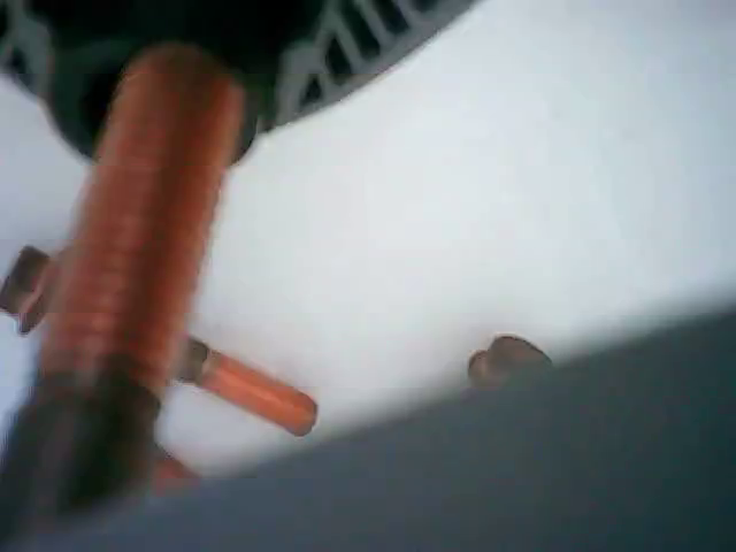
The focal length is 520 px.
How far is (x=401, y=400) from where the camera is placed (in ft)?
0.80

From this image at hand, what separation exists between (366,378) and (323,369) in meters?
0.02

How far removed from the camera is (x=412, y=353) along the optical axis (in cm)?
25.6

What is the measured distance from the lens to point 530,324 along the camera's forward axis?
26.2 centimetres

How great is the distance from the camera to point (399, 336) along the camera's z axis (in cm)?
26.0

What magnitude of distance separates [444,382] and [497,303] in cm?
5.1

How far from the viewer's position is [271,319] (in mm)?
265

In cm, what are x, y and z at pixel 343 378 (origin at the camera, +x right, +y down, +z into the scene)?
(-1.8, 4.9, 25.0)

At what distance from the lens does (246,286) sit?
273 millimetres

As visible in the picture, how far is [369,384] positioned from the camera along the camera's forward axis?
0.25 meters

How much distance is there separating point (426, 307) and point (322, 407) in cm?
7.2

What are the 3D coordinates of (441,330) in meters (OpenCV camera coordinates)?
(0.031, 0.027, 0.262)

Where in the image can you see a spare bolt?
(247, 395)

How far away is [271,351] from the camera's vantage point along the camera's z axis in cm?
25.6
